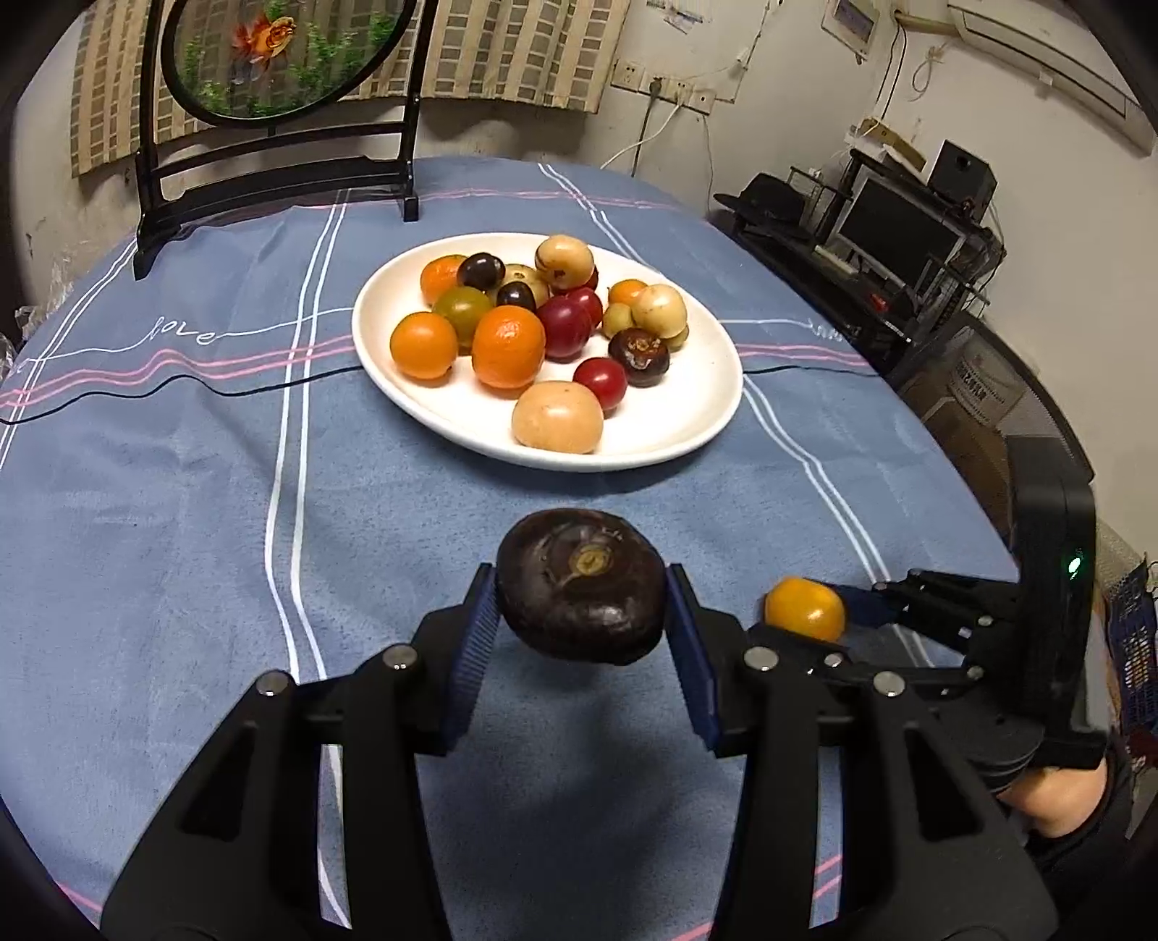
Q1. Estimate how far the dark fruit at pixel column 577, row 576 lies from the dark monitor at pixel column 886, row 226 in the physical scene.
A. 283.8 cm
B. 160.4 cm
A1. B

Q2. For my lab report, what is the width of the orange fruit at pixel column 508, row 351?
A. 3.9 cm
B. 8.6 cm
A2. A

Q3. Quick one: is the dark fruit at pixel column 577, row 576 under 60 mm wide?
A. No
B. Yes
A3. B

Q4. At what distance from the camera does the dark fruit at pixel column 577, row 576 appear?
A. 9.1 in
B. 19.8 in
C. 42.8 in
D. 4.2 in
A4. D

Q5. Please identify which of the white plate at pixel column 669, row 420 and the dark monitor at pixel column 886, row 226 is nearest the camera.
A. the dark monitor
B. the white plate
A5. B

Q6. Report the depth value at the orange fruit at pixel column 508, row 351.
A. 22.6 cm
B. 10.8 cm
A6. A

